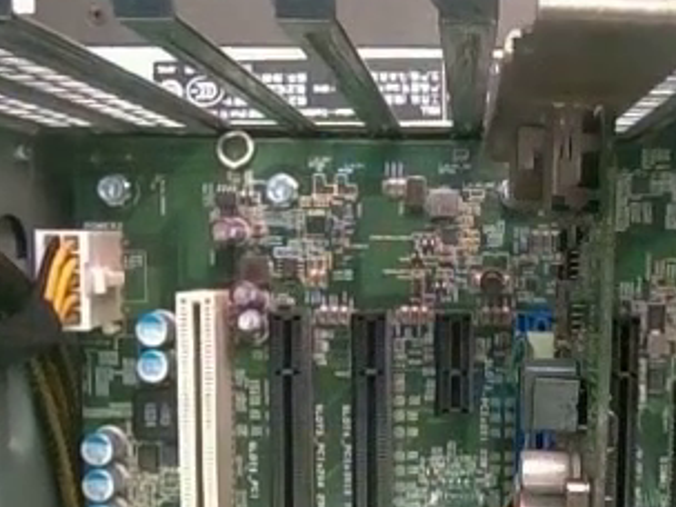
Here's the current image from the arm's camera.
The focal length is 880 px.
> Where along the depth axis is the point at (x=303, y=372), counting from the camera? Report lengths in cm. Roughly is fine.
Somewhere near 22 cm.
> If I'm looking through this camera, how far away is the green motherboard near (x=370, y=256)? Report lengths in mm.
Maybe 222 mm.
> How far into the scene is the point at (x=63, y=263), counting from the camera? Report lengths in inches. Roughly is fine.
8 in.
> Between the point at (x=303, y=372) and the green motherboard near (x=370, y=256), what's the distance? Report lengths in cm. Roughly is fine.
Close to 3 cm.
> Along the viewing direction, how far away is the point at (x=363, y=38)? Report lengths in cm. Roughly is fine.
13 cm.
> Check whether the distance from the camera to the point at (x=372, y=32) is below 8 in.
yes
